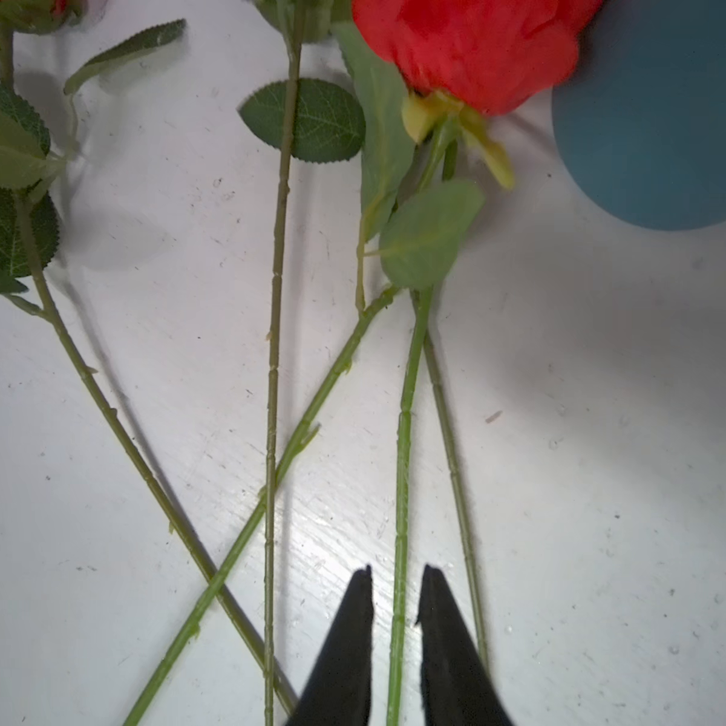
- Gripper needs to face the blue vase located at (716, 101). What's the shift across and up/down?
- right by 0.082 m, up by 0.095 m
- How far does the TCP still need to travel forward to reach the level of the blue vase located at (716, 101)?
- approximately 0.057 m
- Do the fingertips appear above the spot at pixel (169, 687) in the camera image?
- yes
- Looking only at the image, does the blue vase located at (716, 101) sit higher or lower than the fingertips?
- higher
